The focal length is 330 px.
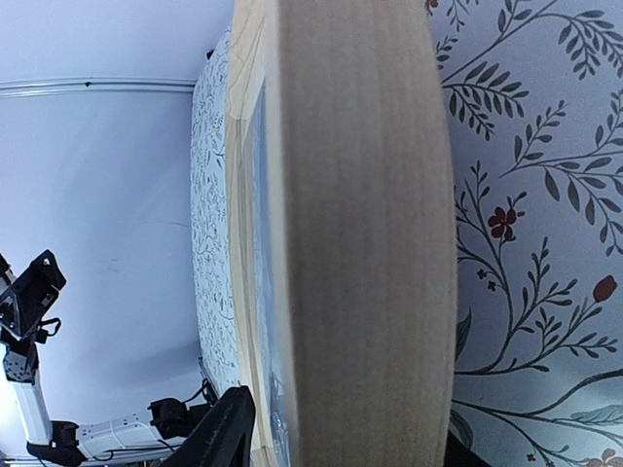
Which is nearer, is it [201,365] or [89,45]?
[89,45]

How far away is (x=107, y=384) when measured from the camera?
0.708 meters

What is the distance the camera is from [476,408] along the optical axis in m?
0.123

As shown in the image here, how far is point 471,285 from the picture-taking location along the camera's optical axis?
128 millimetres

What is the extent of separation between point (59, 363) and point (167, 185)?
56.1 cm

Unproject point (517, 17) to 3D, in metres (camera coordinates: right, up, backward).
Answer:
(0.080, 0.084, -0.094)

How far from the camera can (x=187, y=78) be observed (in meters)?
0.730

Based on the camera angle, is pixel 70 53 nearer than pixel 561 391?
No

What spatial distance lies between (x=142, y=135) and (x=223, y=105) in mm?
404

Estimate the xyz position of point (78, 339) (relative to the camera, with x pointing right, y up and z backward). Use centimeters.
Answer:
(-59.8, -27.2, -66.9)

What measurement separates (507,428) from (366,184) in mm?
131

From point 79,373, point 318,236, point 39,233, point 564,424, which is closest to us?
point 318,236

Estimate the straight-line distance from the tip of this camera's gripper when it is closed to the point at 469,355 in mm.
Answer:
76

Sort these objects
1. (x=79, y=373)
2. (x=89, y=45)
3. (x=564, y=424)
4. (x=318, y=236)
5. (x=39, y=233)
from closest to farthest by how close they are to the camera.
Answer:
(x=318, y=236), (x=564, y=424), (x=89, y=45), (x=39, y=233), (x=79, y=373)

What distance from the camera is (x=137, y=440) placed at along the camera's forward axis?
545mm

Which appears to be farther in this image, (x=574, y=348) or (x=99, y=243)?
(x=99, y=243)

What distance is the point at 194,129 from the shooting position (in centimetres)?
70.2

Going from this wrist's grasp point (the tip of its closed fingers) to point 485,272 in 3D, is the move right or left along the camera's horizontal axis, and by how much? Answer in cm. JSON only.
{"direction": "right", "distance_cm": 6.9}

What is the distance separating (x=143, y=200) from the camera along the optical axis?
0.748m

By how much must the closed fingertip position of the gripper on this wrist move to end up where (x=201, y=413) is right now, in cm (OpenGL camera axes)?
(-24.4, -34.4, -52.9)

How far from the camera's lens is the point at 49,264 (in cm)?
38.1

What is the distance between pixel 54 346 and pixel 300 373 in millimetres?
925

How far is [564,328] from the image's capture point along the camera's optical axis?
0.298ft

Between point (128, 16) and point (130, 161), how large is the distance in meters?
0.392

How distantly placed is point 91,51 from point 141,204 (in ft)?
1.277

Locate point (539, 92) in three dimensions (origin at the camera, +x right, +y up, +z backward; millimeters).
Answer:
(82, 50, -94)

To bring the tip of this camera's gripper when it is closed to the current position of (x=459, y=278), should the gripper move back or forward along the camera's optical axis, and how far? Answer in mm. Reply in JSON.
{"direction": "forward", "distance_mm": 40}
